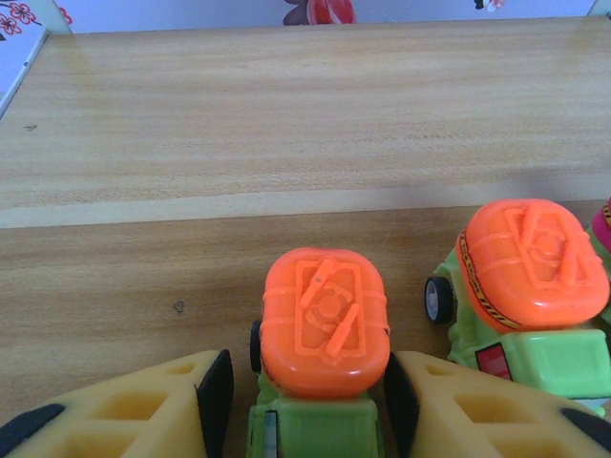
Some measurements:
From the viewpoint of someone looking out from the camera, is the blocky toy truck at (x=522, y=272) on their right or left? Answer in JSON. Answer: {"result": "right"}
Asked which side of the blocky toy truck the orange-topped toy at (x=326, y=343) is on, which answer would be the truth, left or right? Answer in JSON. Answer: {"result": "left"}
